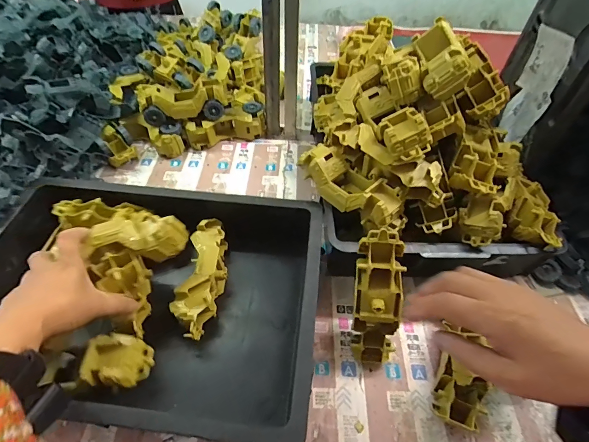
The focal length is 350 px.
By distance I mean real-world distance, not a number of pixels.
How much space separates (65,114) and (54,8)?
0.321 metres

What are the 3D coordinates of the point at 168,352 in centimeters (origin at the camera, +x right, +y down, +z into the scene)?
(-16.8, 17.6, 46.4)

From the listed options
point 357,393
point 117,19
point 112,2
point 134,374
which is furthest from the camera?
point 112,2

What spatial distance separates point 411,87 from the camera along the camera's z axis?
0.465m

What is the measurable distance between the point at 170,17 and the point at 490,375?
127.0 centimetres

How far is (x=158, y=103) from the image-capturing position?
2.120 feet

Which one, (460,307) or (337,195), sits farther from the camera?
(337,195)

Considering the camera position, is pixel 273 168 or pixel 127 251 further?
pixel 273 168

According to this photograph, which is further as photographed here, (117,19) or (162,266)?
(117,19)

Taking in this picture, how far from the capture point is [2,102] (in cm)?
61.3

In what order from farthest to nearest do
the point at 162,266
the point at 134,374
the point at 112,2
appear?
the point at 112,2, the point at 162,266, the point at 134,374

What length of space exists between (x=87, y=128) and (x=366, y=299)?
599 millimetres

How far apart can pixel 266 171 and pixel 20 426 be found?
0.523m

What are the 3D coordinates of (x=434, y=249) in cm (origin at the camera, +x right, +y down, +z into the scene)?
(18.6, 3.9, 46.1)

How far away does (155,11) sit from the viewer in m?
1.056

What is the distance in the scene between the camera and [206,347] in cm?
47.2

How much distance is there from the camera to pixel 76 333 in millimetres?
512

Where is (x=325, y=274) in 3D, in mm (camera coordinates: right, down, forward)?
(49, 84, 544)

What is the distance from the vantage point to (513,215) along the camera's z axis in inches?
19.21

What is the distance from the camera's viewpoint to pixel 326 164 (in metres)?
0.495

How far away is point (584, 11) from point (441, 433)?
0.641 metres

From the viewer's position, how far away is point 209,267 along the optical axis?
0.474 meters

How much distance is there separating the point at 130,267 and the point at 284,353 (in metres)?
0.220
